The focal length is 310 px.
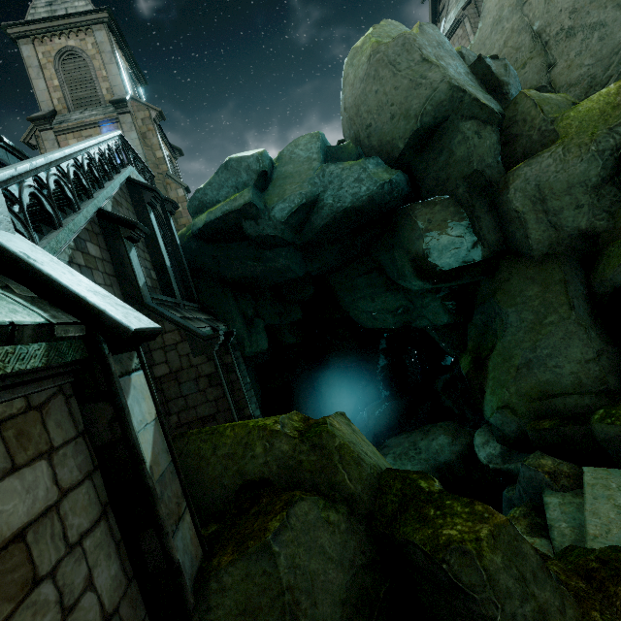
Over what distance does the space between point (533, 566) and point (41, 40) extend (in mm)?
29164

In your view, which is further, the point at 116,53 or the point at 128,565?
the point at 116,53

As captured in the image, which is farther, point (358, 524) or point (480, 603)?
point (358, 524)

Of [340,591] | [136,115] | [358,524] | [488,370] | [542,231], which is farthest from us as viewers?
[136,115]

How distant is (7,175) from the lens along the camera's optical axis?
452 cm

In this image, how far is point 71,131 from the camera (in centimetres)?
1705

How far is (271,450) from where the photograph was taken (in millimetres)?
4090

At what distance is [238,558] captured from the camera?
3.07m

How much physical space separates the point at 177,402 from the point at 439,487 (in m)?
6.15

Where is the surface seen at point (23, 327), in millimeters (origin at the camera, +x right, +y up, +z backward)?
(-1872, -111, -2027)

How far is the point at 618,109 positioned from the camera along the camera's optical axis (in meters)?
8.19

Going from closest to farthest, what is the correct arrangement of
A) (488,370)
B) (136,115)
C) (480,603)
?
1. (480,603)
2. (488,370)
3. (136,115)

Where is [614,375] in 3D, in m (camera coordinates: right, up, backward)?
(8.00, -1.72, -8.16)

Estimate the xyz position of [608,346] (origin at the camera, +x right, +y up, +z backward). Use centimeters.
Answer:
(812, -99, -845)

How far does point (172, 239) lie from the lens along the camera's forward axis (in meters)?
13.9

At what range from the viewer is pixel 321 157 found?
1192cm

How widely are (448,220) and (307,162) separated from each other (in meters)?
5.73

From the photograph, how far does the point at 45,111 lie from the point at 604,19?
25553 millimetres

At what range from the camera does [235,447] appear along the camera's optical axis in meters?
4.14

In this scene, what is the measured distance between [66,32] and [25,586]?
1065 inches

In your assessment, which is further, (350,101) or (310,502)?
(350,101)

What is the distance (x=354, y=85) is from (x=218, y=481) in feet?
41.8

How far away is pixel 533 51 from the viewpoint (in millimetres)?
12438
